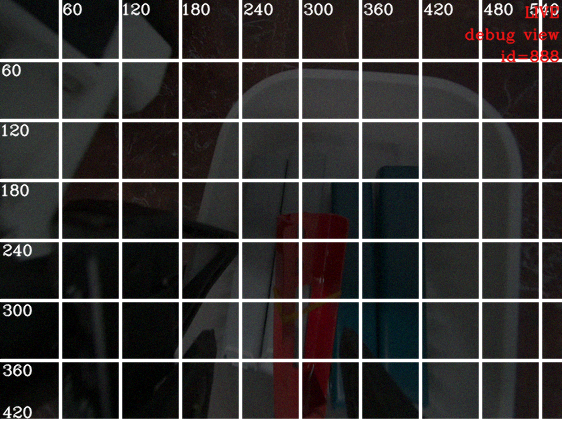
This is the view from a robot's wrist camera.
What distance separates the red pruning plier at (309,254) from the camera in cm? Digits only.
14.7
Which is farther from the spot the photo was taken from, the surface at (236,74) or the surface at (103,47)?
surface at (236,74)
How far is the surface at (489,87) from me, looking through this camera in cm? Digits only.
19.7
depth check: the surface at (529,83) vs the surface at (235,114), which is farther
surface at (529,83)
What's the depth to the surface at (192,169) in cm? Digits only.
22.1
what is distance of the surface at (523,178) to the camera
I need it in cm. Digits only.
18.4
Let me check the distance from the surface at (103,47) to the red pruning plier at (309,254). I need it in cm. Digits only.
12.9
